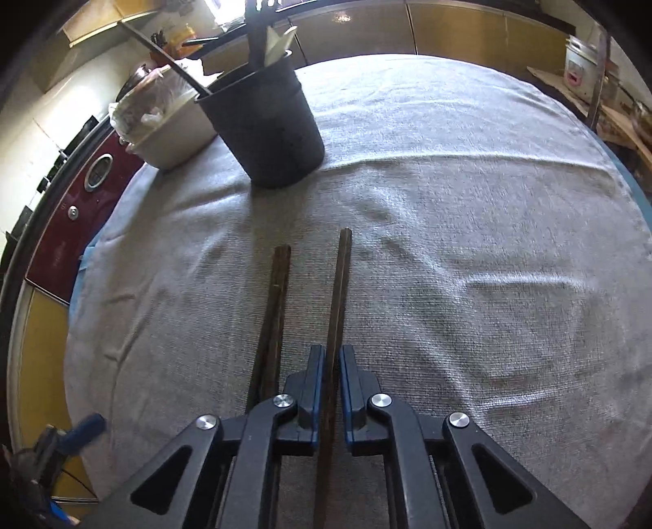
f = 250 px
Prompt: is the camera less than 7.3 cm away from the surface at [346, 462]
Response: no

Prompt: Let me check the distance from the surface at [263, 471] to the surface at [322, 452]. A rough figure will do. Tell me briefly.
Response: Somewhere around 8 cm.

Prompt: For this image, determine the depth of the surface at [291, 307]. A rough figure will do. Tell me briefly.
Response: About 15 cm.

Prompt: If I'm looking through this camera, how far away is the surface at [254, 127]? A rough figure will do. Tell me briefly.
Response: Around 14 cm.

